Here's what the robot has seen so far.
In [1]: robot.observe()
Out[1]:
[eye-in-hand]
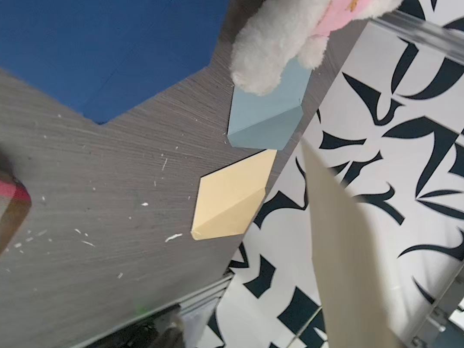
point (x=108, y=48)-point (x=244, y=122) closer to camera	point (x=108, y=48)
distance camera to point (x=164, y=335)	88 mm
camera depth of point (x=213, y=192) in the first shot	509 mm
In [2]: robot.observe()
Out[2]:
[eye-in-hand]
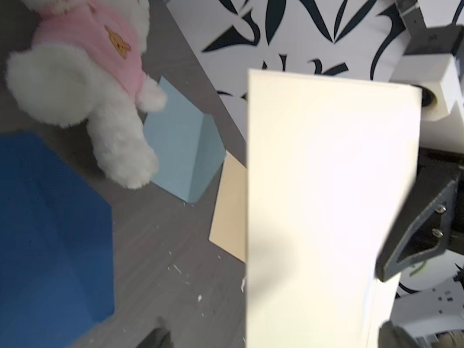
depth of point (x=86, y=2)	392 mm
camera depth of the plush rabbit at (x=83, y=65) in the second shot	318 mm
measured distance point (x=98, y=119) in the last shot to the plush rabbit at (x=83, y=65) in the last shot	74 mm
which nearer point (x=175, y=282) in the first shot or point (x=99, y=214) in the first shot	point (x=99, y=214) in the first shot
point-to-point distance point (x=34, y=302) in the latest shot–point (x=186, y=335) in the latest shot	192 mm
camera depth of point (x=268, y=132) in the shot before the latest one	515 mm
